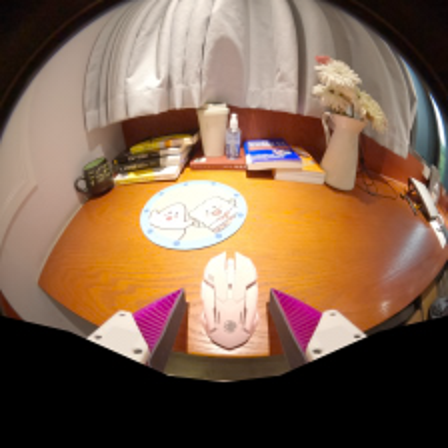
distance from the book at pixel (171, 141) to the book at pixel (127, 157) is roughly 153 mm
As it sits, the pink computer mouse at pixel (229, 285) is 41 mm tall.
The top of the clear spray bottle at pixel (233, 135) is 144 mm above the table.
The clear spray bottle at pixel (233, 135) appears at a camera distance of 429 mm.
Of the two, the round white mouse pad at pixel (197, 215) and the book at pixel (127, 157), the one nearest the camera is the round white mouse pad.
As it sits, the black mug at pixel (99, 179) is 97 mm tall.
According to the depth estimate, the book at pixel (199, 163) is 475 mm from the camera.
